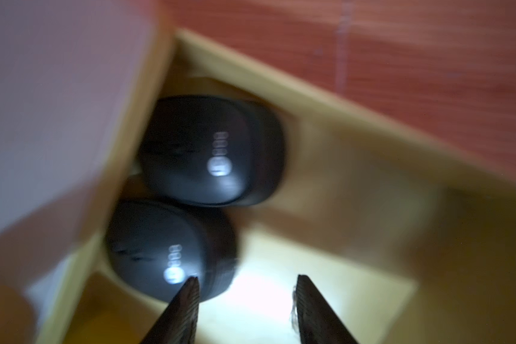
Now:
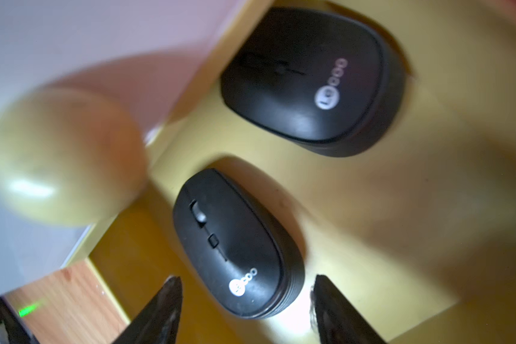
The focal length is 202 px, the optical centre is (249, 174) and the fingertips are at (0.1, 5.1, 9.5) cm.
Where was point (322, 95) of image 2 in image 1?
[212, 165]
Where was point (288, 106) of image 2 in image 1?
[194, 180]
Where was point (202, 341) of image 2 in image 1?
out of view
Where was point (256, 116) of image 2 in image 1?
[175, 193]
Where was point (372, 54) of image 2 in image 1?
[242, 123]
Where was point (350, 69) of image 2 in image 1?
[229, 138]
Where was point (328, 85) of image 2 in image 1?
[214, 156]
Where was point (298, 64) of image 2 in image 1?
[189, 143]
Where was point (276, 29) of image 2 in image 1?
[165, 118]
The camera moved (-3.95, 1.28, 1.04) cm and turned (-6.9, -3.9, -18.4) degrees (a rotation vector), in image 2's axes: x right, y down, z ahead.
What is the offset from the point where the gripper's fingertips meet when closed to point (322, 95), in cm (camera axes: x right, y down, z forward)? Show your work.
In image 1: (212, 165)
Lens distortion: small
Without the rotation = (212, 165) rotated by (6.9, 3.9, 18.4) degrees = (234, 132)
Disparity in x = 234 − 322 = -88 px
Pixels from centre = 234 − 249 = -15 px
Depth = (focal length × move right − pixels from centre × move ahead) ÷ disparity = (202 × (-3.95) − (-15) × 1.04) ÷ (-88) = (-797.9 − (-15.6)) ÷ (-88) = -782.3 ÷ (-88) = 8.9 cm
Right of the camera ≈ 3.2 cm
Down from the camera ≈ -3.2 cm
Offset = (right, down, depth) − fingertips = (3.2, -3.2, 8.9) − (0.1, 5.1, 9.5) = (3.1, -8.3, -0.6) cm
Between the fingers? no
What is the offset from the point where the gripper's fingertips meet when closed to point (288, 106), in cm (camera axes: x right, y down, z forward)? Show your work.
In image 1: (194, 180)
Lens distortion: small
Without the rotation = (194, 180) rotated by (6.9, 3.9, 18.4) degrees = (213, 141)
Disparity in x = 213 − 288 = -75 px
Pixels from centre = 213 − 249 = -36 px
Depth = (focal length × move right − pixels from centre × move ahead) ÷ disparity = (202 × (-3.95) − (-36) × 1.04) ÷ (-75) = (-797.9 − (-37.44)) ÷ (-75) = -760.46 ÷ (-75) = 10.1 cm
Right of the camera ≈ 1.9 cm
Down from the camera ≈ -3.2 cm
Offset = (right, down, depth) − fingertips = (1.9, -3.2, 10.1) − (0.1, 5.1, 9.5) = (1.8, -8.3, 0.6) cm
Between the fingers? no
